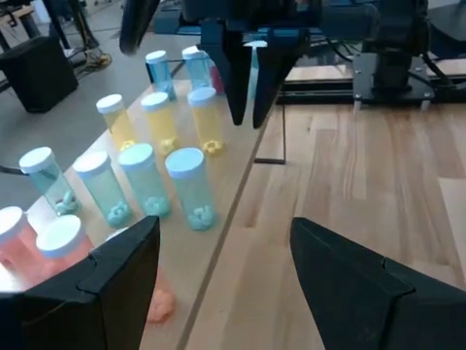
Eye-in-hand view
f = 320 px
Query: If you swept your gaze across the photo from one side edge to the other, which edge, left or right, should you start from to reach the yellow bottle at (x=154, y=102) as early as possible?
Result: left
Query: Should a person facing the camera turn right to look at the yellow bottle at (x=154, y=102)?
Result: yes
